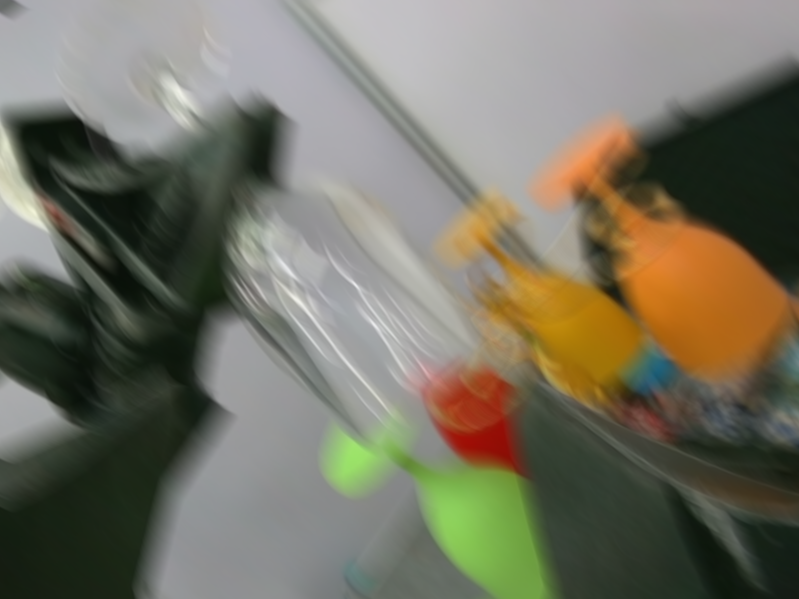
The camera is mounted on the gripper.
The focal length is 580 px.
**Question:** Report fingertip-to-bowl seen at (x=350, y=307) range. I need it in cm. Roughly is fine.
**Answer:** 4 cm.

